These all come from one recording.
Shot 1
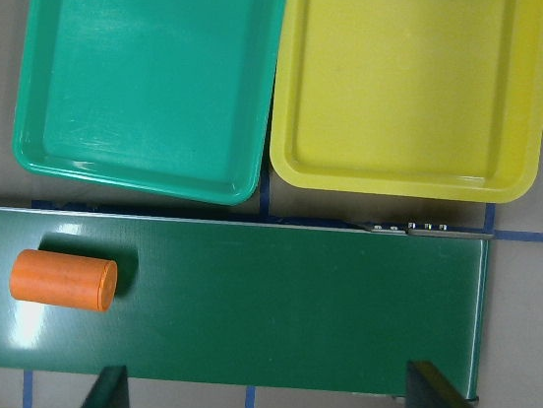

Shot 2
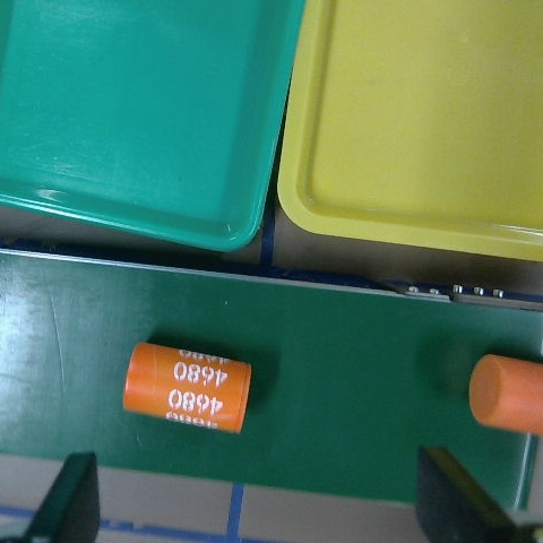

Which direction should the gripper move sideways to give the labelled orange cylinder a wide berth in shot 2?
Right
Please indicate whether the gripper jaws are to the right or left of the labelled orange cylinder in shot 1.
Right
